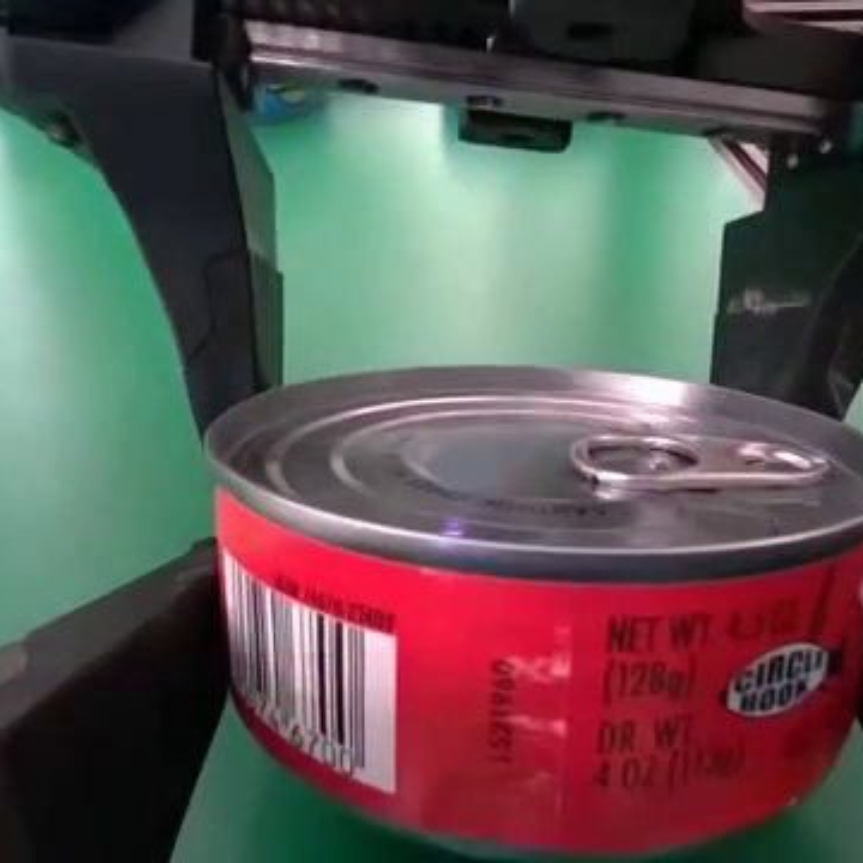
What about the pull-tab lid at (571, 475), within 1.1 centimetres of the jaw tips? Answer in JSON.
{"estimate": false}
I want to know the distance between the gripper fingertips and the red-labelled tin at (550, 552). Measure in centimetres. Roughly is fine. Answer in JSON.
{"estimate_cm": 5}
